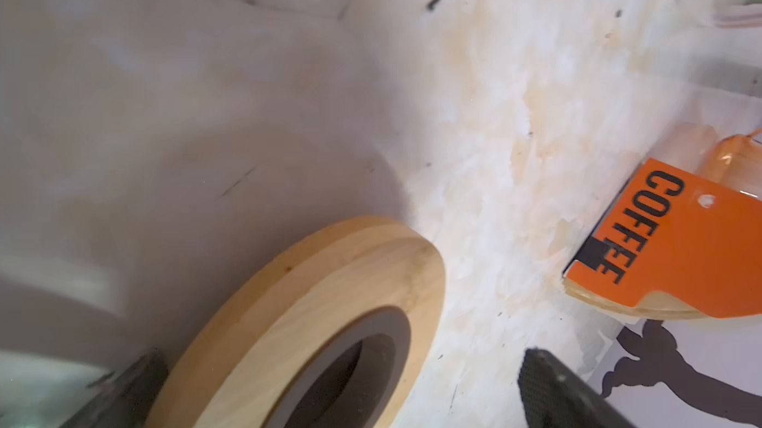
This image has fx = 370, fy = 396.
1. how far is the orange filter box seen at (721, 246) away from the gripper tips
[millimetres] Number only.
292
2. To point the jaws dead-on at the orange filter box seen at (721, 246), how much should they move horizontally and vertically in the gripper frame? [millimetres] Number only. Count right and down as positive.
253, 66
